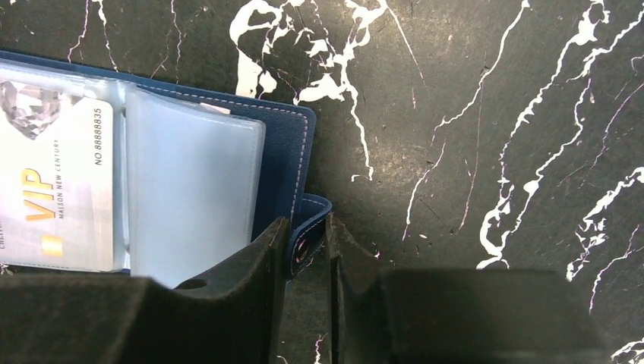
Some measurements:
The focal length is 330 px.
> What's the 3D distance the card holder near (289, 160) to the desk near (493, 114)?
4 in.
> how far the credit card near (65, 182) from the spot at pixel (170, 222)
2 in.
> For this image, determine the depth of the credit card near (65, 182).
6 in.
> distance camera the spot at pixel (380, 180)
6 in.
> How far does the camera sit from the card holder near (289, 160)?
6 in.
